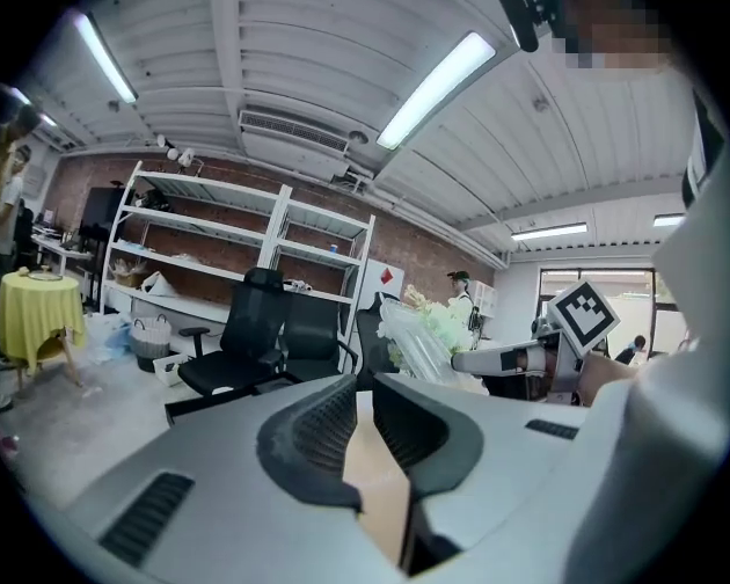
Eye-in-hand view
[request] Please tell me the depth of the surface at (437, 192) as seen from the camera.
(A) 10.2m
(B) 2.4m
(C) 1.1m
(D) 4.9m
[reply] (B) 2.4m
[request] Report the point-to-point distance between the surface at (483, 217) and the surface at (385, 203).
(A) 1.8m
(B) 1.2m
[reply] (A) 1.8m
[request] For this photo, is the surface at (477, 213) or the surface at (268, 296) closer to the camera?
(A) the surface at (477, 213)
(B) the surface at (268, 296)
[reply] (B) the surface at (268, 296)
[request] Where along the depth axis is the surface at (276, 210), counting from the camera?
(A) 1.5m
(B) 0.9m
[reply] (A) 1.5m
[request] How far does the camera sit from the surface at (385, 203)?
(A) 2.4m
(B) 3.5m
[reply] (A) 2.4m
